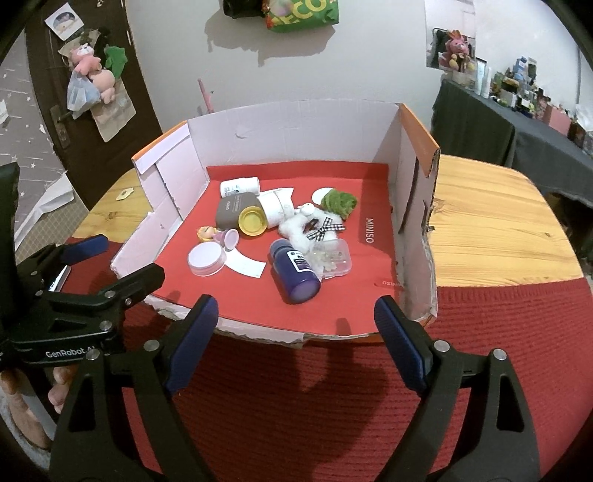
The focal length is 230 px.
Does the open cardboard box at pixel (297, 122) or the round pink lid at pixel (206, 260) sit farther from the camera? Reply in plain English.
Given the open cardboard box at pixel (297, 122) and the round pink lid at pixel (206, 260), the farther one from the lens is the open cardboard box.

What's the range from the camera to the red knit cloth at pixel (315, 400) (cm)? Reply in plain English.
From the lens, the red knit cloth at pixel (315, 400) is about 13.0 cm away.

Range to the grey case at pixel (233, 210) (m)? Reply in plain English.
The distance from the camera to the grey case at pixel (233, 210) is 0.250 m.

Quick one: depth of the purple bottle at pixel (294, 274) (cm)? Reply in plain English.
Looking through the camera, the purple bottle at pixel (294, 274) is about 17.0 cm away.

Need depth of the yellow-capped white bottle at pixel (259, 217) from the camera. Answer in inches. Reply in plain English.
The yellow-capped white bottle at pixel (259, 217) lies at roughly 9.3 in from the camera.

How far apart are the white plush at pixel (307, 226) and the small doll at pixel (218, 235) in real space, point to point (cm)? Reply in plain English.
Measured in 3D, the distance from the white plush at pixel (307, 226) to the small doll at pixel (218, 235) is 9.4 cm.

